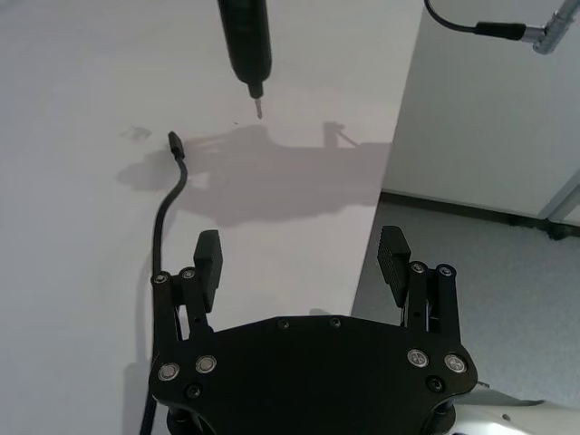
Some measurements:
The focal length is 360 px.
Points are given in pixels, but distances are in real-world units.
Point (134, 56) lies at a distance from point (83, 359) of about 0.348 m.
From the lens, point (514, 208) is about 1.146 m away.
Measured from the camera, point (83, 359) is 0.214 m away.
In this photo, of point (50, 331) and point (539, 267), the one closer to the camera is point (50, 331).
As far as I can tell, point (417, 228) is 1.241 m from the camera.
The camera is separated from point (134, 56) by 0.417 m.
